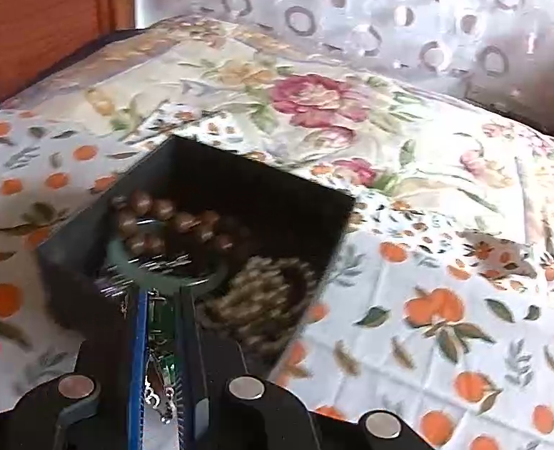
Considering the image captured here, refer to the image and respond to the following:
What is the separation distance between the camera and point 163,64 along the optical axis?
3.459 ft

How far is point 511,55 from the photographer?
1.681 metres

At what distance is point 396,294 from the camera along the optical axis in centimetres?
27.7

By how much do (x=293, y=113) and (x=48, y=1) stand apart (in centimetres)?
70.1

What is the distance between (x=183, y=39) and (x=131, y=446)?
1.292 meters

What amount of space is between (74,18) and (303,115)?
705 mm

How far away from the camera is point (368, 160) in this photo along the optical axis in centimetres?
91.3

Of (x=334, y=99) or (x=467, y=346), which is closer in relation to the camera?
(x=467, y=346)

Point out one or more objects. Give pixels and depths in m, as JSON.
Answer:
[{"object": "black box", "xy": [334, 212], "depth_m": 0.253}]

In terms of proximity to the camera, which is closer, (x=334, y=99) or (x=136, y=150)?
(x=136, y=150)

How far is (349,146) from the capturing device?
940 mm

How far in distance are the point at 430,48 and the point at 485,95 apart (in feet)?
1.111

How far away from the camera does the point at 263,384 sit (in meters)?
0.085

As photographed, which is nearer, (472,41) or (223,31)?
(223,31)

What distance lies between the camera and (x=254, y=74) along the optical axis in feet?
3.790

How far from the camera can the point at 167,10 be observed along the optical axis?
2.067 meters

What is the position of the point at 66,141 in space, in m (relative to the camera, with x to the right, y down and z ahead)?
(-0.183, -0.074, 0.350)

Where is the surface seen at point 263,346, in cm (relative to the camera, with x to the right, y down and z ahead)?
(-0.5, 6.0, 21.5)
